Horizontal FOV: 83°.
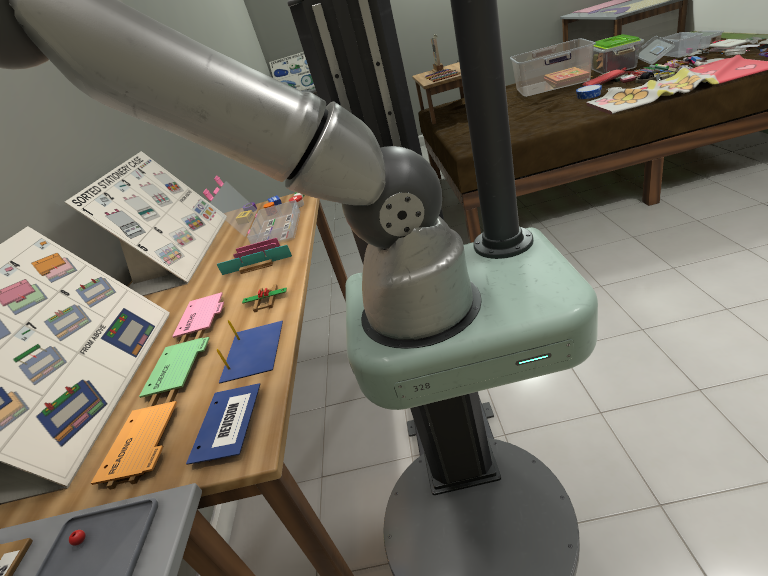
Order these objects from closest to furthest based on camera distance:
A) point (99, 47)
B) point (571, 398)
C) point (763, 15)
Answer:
point (99, 47)
point (571, 398)
point (763, 15)

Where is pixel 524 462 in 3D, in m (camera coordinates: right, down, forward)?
(0.332, 0.412, 1.026)

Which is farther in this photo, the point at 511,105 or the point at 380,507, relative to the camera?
the point at 511,105

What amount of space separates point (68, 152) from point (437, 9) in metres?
3.44

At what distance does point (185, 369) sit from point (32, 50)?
52.6 cm

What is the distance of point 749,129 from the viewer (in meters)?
2.09

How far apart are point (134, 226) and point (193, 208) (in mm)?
266

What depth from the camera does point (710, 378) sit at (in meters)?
1.35

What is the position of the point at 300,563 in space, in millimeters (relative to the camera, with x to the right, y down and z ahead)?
(-232, 764, 1206)

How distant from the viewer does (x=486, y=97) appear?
1.759 ft

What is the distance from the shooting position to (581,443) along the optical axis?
4.222 feet

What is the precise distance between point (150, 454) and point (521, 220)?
2.27 meters

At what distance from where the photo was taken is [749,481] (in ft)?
3.58

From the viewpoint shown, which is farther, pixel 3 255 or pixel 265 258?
pixel 265 258

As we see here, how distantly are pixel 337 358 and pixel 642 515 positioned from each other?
1.20 metres

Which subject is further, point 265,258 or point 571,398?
point 571,398

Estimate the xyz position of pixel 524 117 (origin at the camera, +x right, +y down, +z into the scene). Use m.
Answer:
(0.762, -0.924, 2.358)

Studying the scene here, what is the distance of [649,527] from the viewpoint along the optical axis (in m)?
1.06

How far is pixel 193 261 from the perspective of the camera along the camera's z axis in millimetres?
1142

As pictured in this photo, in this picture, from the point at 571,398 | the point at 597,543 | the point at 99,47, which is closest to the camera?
the point at 99,47

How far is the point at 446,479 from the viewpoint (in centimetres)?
100.2

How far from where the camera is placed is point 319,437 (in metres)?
1.56

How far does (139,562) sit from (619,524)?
109.3 centimetres
